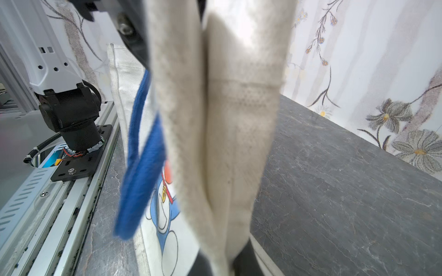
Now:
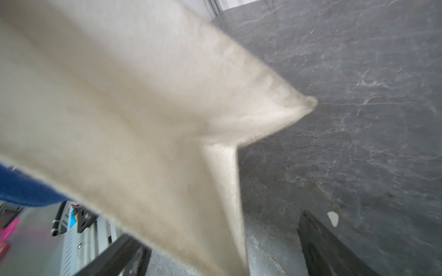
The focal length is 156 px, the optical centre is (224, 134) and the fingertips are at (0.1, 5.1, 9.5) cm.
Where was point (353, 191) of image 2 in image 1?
out of view
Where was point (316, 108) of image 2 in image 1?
[322, 240]
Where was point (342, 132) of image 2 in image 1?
out of view
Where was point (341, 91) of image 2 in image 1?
[347, 242]
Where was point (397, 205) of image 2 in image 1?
out of view
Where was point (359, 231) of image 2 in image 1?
out of view
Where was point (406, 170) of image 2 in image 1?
out of view
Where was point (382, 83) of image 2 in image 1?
[383, 263]
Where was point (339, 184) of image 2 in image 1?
out of view
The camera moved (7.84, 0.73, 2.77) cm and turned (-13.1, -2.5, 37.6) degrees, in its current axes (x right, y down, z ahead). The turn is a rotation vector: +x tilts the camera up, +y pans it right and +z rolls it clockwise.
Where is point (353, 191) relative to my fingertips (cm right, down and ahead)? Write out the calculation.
Same point in image 1: out of view, so can't triangulate
Depth: about 15.9 cm
Right of the camera: about 13.2 cm
Down from the camera: about 5.5 cm
From the fingertips = (right, down, depth) - fingertips = (13.2, 5.5, 15.9) - (0.1, 5.1, 9.5) = (13.1, 0.4, 6.4) cm
Between the fingers? no
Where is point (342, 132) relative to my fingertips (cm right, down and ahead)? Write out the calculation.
Same point in image 1: out of view, so can't triangulate
Depth: about 19.3 cm
Right of the camera = (x - centre x) * depth / focal length = (342 - 224) * 19.3 / 156 = 14.6 cm
Down from the camera = (y - centre y) * depth / focal length = (132 - 134) * 19.3 / 156 = -0.2 cm
From the fingertips = (right, down, depth) - fingertips = (14.6, -0.2, 19.3) - (0.1, 5.1, 9.5) = (14.5, -5.3, 9.8) cm
Between the fingers? no
